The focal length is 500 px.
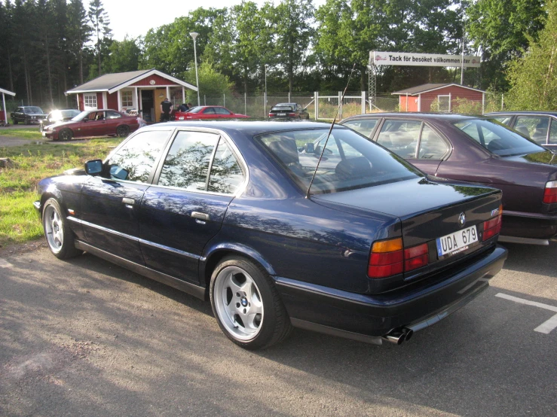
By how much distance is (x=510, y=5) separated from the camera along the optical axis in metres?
50.3

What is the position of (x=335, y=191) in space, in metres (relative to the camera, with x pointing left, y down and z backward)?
(-0.38, -0.11, -3.35)

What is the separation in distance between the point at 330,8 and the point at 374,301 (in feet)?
225

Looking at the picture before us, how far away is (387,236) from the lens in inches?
110

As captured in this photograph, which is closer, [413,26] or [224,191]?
[224,191]

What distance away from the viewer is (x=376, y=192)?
133 inches

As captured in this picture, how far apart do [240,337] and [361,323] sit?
1.01 m

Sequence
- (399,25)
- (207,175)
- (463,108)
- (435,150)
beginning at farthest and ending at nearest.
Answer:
(399,25) → (463,108) → (435,150) → (207,175)

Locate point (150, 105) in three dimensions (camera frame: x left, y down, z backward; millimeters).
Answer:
(9420, -7564, -36812)

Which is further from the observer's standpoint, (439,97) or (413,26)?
(413,26)

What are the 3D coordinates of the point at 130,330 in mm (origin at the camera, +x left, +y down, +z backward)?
(1126, 929, -3799)

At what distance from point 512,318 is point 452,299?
1078mm

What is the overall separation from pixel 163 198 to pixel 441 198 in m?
2.08

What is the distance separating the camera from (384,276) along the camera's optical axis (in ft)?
9.26

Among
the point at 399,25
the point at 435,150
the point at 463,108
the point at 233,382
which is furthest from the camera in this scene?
the point at 399,25

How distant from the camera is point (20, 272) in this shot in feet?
17.0

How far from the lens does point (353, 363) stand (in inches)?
130

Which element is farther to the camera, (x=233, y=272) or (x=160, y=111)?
(x=160, y=111)

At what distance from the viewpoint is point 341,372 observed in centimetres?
320

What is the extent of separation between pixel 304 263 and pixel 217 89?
45.6m

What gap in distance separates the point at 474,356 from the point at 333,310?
1.13 meters

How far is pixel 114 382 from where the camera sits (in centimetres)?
307

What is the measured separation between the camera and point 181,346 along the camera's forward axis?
354cm
